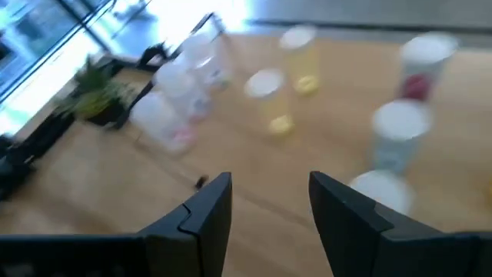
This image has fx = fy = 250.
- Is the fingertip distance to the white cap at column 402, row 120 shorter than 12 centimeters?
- yep
